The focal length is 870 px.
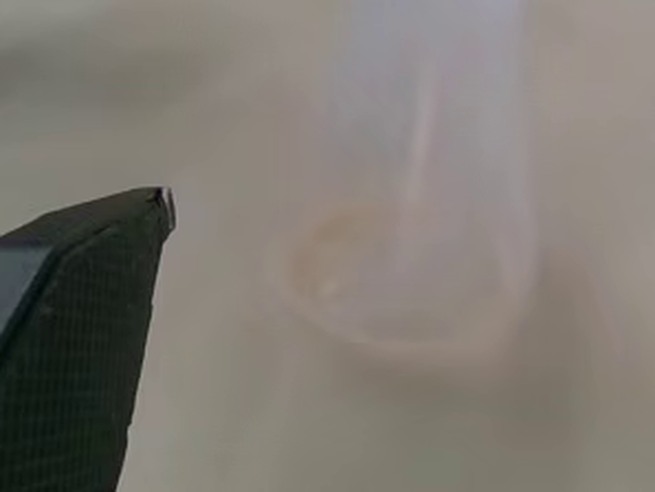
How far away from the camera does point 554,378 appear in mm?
250

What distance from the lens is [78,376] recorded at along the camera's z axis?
0.078m

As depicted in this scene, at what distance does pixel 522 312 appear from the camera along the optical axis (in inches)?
10.69

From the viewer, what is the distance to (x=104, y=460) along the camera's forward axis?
83mm

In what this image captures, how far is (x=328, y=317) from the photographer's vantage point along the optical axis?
270 millimetres

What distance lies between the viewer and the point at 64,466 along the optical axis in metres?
0.075

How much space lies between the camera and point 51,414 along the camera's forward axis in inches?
2.88
